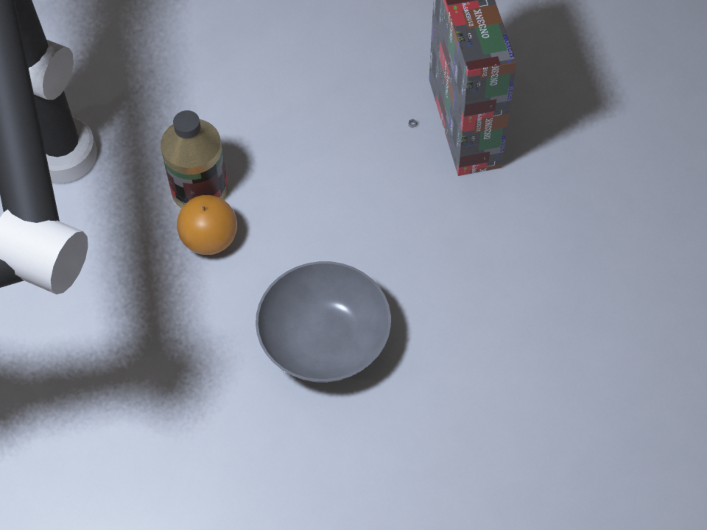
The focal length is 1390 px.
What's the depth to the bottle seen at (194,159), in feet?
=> 5.2 feet
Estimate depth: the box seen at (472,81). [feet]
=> 5.1 feet
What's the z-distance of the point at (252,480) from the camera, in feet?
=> 5.0 feet
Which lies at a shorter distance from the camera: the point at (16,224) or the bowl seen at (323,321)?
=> The point at (16,224)
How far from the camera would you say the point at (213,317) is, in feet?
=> 5.3 feet
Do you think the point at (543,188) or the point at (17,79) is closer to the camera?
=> The point at (17,79)
